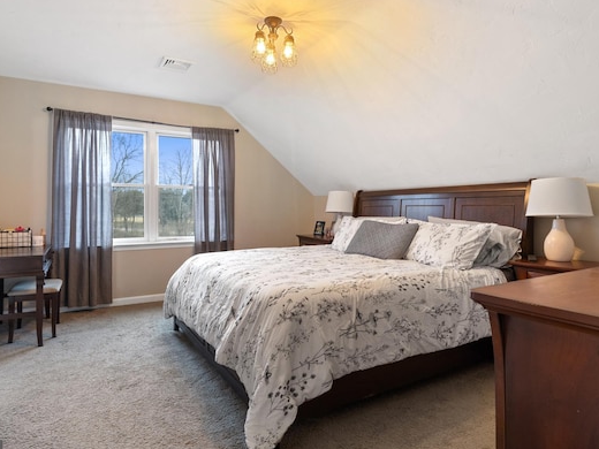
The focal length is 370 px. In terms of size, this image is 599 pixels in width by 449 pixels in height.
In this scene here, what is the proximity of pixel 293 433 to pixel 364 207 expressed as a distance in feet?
9.84

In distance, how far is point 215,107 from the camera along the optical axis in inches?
181

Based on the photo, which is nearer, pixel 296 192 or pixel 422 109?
pixel 422 109

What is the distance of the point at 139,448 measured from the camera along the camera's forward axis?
1.72 meters

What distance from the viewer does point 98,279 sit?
3.93m

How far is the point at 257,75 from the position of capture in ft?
11.7

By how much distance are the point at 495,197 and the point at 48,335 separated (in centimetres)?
401

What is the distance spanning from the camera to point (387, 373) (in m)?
2.15

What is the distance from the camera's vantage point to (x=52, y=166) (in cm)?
371

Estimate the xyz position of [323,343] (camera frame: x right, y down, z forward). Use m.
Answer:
(0.12, 0.59, 1.83)

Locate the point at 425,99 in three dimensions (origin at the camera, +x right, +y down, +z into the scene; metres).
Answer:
(0.98, -0.97, 2.86)

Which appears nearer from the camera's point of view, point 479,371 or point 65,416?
point 65,416

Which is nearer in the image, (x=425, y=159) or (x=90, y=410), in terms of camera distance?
(x=90, y=410)

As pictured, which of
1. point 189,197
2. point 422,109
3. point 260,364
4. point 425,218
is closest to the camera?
point 260,364

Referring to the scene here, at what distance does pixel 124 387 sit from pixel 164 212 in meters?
2.51

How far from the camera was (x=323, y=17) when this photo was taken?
2.46m

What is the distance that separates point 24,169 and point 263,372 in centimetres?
350

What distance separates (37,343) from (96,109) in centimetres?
244

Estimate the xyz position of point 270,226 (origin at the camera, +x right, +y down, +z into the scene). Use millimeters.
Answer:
(-413, 22, 5094)

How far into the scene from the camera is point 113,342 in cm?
301

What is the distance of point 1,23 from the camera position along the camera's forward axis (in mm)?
2582

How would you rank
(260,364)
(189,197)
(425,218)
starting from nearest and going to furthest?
(260,364) → (425,218) → (189,197)

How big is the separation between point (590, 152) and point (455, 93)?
0.96 meters
